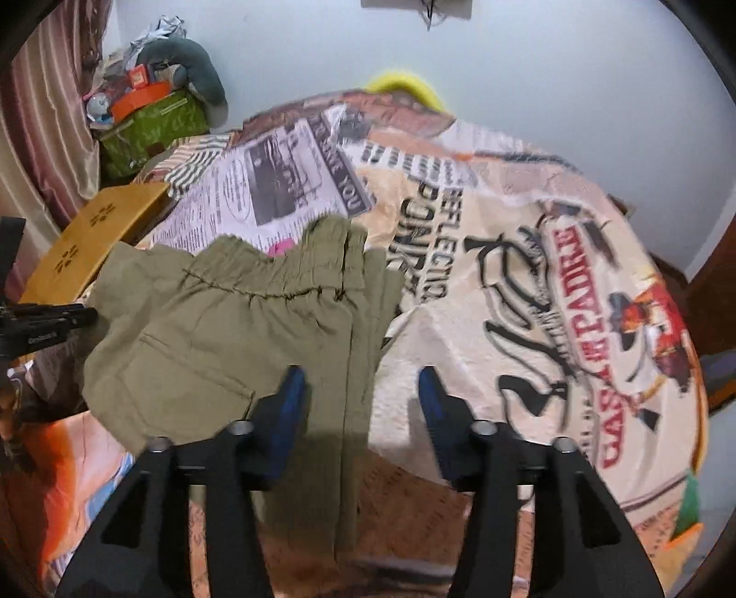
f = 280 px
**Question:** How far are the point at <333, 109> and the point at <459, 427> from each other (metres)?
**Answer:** ~0.457 m

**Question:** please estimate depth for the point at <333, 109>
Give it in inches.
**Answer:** I'd estimate 14.5 in.

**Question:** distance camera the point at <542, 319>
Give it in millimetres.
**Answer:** Somewhere near 209 mm.

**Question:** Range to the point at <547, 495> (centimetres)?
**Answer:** I'd say 5.2 cm.

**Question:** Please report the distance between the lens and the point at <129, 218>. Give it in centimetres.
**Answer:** Roughly 40.0 cm.

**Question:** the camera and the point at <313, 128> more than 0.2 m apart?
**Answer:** yes

